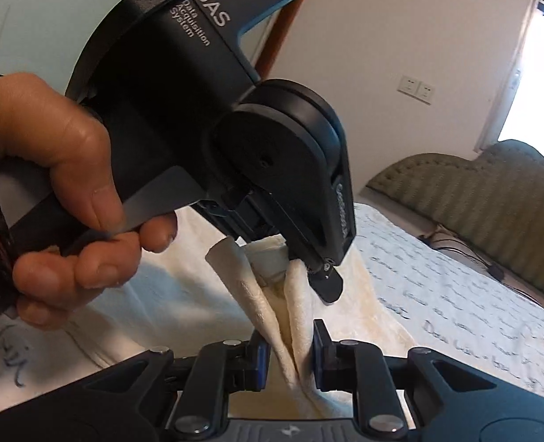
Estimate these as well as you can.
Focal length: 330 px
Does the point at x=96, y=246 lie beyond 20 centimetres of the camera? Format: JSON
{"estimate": false}
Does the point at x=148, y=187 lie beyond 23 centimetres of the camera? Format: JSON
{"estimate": false}
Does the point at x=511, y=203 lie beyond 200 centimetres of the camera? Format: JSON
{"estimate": false}
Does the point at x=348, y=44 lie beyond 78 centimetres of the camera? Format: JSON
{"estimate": true}
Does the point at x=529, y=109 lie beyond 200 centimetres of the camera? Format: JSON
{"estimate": false}
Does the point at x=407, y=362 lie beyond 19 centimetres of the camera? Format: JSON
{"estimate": false}
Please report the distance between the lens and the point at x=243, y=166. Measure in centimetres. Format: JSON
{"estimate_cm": 12}
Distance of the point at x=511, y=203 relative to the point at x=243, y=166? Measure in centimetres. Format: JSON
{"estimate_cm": 156}
